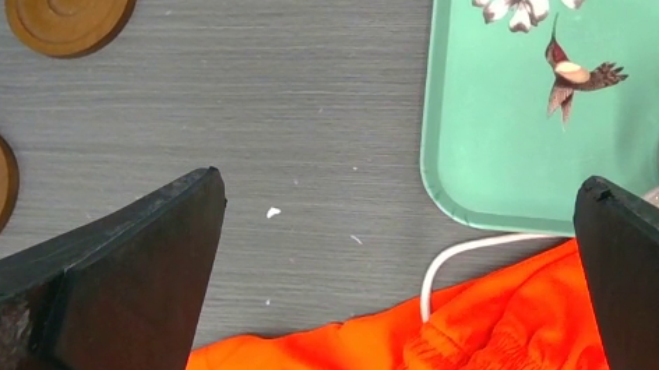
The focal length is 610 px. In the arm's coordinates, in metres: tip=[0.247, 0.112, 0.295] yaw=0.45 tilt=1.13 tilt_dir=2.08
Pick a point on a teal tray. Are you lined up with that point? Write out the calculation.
Teal tray: at (507, 164)
Going straight down, the gripper lands at: (451, 241)
Error right in the picture ≈ 0.040 m
Error up in the picture ≈ 0.054 m
Picture right, in the arm's axes = (cos(yaw), sin(yaw)) = (cos(0.45), sin(0.45)) = (0.900, 0.435)
Picture up, in the arm's axes = (-sin(yaw), cos(yaw)) = (-0.435, 0.900)
Move = error right * picture right + error up * picture up = 0.040 * (0.900, 0.435) + 0.054 * (-0.435, 0.900) = (0.013, 0.066) m
New position = tip + move = (0.247, 0.112) + (0.013, 0.066) = (0.260, 0.178) m
Distance to move = sqrt(0.013^2 + 0.066^2) = 0.067 m
Lined up (within 0.02 m)? 0.067 >= 0.02, so no
